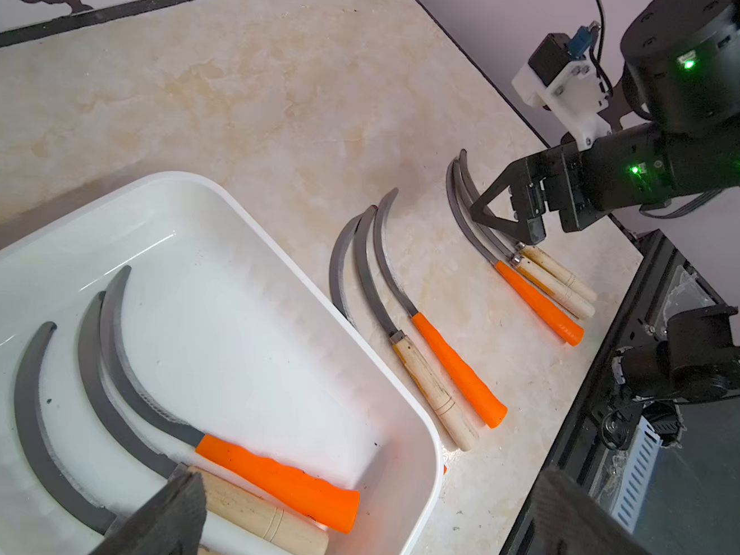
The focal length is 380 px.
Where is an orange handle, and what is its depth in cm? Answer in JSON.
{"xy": [311, 495], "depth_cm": 32.0}
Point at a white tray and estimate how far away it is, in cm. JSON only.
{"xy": [243, 348], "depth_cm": 36.1}
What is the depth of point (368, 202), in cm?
48.2
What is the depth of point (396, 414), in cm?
34.9
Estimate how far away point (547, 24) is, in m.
0.64
